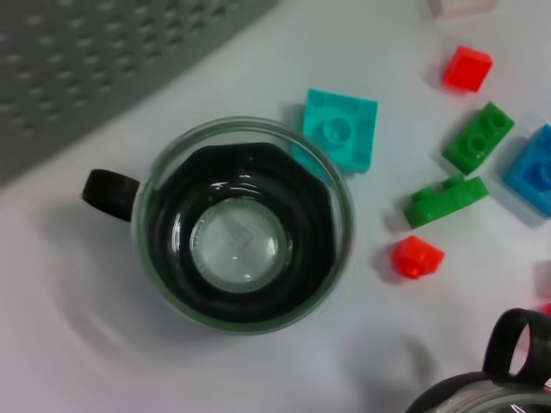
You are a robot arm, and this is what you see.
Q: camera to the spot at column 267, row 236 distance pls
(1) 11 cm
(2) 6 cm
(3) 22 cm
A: (3)
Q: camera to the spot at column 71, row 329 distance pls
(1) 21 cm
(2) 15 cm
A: (1)
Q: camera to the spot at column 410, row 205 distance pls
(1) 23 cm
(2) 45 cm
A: (1)
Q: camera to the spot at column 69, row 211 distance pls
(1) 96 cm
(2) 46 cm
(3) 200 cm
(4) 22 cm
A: (4)
